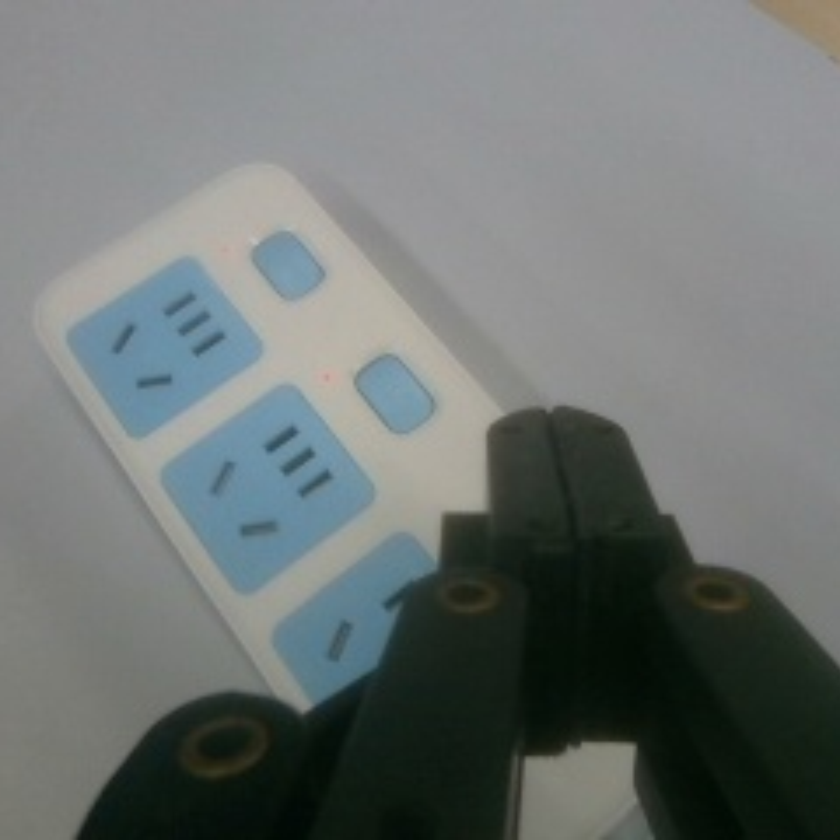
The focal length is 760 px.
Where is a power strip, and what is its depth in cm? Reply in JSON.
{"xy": [267, 435], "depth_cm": 16.2}
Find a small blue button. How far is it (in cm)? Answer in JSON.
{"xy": [393, 390], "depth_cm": 16.6}
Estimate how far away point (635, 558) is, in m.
0.081
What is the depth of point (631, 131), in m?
0.226
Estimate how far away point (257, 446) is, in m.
0.161
